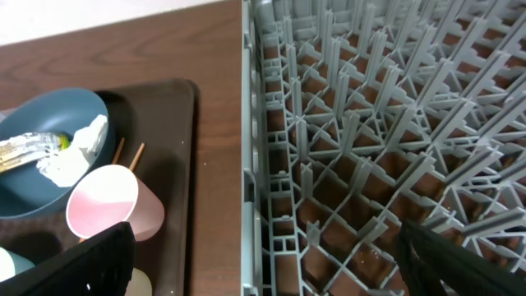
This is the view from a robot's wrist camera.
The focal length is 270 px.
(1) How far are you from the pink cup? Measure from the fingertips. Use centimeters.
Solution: Straight-line range from the fingertips to the pink cup: 25.0 cm.
